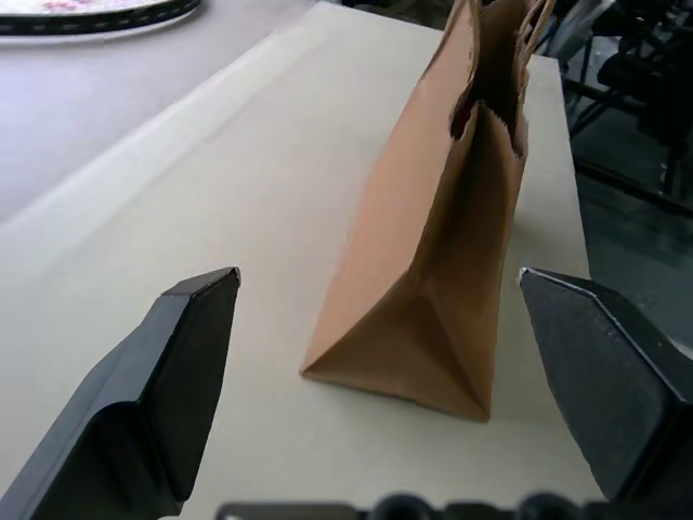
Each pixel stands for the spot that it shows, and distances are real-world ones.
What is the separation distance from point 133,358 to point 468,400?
165mm

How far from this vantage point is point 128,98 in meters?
0.377

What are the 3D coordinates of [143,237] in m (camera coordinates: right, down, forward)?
(-0.125, -0.016, 0.262)

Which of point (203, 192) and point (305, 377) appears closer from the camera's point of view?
point (305, 377)

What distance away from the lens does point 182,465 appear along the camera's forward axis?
0.228 feet

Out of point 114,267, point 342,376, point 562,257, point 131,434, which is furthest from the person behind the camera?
point 562,257

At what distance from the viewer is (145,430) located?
0.201ft

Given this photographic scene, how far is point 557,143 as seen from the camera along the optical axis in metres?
0.413

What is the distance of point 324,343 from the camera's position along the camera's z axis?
0.202 meters

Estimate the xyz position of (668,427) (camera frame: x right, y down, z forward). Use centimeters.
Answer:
(4.6, 2.3, 5.9)

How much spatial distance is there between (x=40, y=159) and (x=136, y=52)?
0.203 meters

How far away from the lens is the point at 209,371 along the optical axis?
0.080 meters

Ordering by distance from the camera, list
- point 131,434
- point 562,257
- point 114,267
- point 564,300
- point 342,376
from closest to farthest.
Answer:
point 131,434, point 564,300, point 342,376, point 114,267, point 562,257

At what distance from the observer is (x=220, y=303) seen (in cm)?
8.9

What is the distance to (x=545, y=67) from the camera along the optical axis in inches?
22.18

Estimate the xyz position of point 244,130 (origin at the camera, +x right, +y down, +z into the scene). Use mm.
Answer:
(-87, -114, 363)

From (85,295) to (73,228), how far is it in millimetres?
58

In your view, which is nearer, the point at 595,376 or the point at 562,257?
the point at 595,376

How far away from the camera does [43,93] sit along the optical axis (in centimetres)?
36.3

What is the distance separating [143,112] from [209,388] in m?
0.356

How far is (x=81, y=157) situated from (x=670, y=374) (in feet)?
1.184

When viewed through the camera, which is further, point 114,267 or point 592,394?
point 114,267

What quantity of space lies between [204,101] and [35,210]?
182 mm
